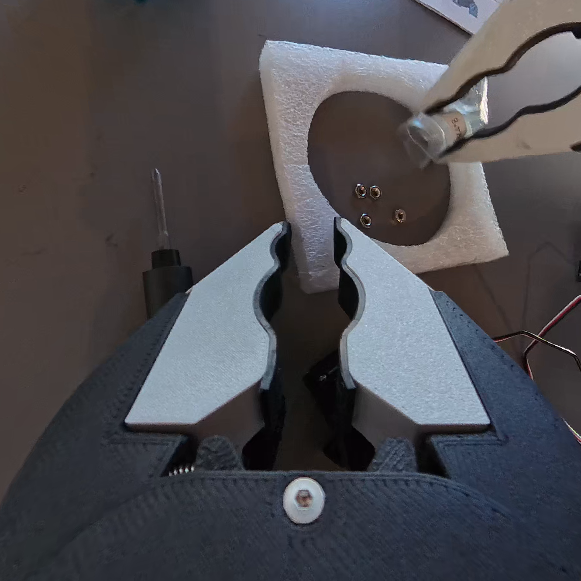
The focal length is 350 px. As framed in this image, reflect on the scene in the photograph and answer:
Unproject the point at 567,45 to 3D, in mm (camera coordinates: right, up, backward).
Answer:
(230, 204, -256)

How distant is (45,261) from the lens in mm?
128

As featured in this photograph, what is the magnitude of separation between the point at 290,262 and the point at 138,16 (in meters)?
0.125

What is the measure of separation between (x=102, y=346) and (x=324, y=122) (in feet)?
0.458

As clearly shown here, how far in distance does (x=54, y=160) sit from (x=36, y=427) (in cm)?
9.1

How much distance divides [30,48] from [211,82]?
0.066m

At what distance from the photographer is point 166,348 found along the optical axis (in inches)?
3.27

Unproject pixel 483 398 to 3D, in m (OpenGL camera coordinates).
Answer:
(0.038, -0.020, -0.068)

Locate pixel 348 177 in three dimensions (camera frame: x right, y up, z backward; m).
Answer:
(0.031, 0.058, -0.172)

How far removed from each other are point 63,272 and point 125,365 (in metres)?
0.070

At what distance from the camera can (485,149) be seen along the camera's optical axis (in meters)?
0.162

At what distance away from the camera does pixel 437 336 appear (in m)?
0.081

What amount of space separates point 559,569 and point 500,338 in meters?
0.169

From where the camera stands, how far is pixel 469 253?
180mm

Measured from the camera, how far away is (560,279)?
215 millimetres

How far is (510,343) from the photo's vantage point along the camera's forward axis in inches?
7.63

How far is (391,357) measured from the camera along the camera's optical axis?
77 millimetres

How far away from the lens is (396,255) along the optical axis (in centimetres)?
16.8
